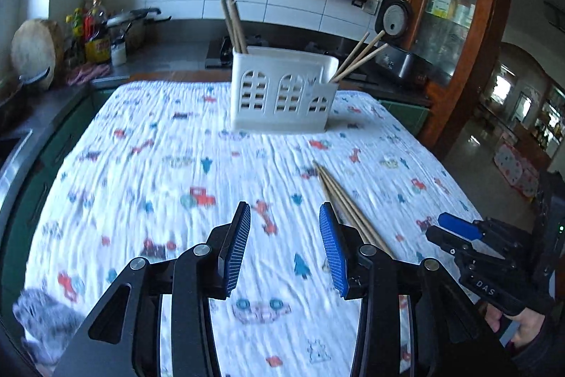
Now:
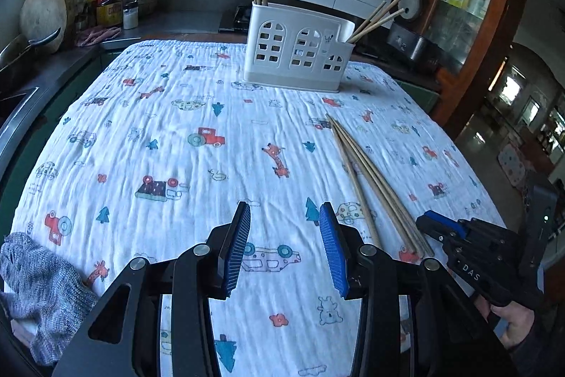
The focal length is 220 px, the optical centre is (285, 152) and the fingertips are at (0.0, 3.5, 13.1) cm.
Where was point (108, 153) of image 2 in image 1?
[108, 215]
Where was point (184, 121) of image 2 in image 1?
[175, 180]
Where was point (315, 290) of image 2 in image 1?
[305, 335]
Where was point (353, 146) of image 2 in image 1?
[339, 193]
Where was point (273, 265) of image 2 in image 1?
[267, 317]
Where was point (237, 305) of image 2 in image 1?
[238, 350]
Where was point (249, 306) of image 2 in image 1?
[248, 351]
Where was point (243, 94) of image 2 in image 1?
[230, 145]
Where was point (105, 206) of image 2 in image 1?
[112, 268]
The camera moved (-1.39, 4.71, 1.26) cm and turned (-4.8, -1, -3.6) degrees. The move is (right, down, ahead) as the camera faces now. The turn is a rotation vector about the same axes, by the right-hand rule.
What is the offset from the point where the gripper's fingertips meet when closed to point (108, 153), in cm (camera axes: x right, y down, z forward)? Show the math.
Match in image 1: (108, 215)
Lens distortion: too large to triangulate
Estimated depth ≈ 20.0 cm
Right of the camera ≈ -21.0 cm
Down from the camera ≈ 0.0 cm
From the fingertips = (right, down, depth) - fingertips = (-21.0, 0.0, 20.0) - (0.0, 3.5, 13.1) = (-21.0, -3.5, 6.9) cm
Between the fingers? no
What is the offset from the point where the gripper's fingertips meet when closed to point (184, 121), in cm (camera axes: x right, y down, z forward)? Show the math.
Match in image 1: (175, 180)
Lens distortion: too large to triangulate
Estimated depth ≈ 26.8 cm
Right of the camera ≈ -13.3 cm
Down from the camera ≈ -4.2 cm
From the fingertips = (right, down, depth) - fingertips = (-13.3, -4.2, 26.8) - (0.0, 3.5, 13.1) = (-13.3, -7.7, 13.7) cm
Between the fingers? no
